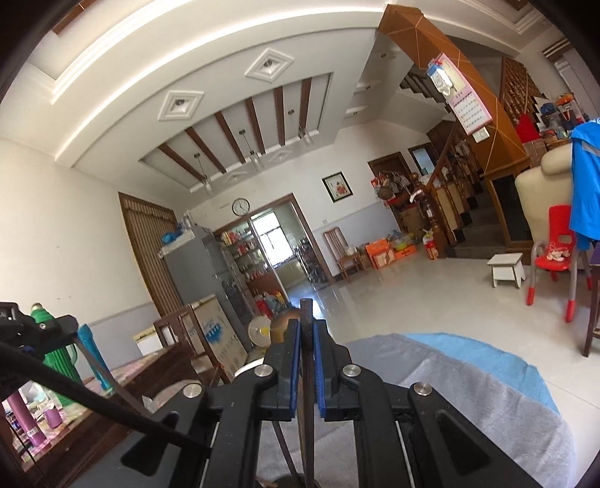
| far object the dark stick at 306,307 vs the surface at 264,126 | the surface at 264,126 |
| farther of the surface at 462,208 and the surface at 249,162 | the surface at 249,162 |
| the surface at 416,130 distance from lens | 15ft |
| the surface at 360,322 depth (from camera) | 7ft |
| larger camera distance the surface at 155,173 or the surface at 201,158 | the surface at 201,158 |
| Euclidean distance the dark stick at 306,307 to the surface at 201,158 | 12ft |
